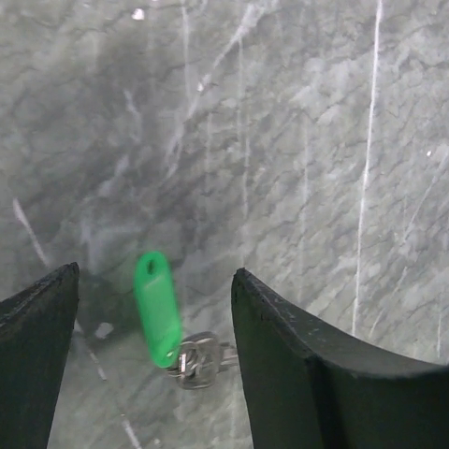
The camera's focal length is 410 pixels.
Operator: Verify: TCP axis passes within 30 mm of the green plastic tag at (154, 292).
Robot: yes
